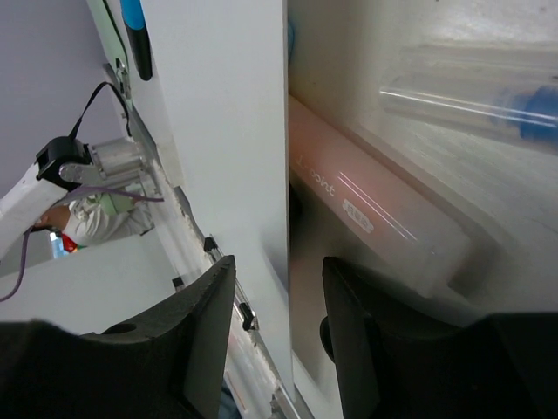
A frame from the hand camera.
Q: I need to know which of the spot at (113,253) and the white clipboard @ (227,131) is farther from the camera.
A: The more distant is the spot at (113,253).
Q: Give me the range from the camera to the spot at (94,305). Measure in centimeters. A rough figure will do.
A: Around 263 centimeters.
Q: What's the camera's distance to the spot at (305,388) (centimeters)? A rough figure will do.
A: 27 centimeters from the camera.
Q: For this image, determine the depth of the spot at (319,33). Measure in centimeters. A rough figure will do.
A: Approximately 10 centimeters.
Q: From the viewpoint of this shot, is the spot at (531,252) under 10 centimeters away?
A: yes
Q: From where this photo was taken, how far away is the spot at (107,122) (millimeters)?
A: The depth is 876 millimeters.
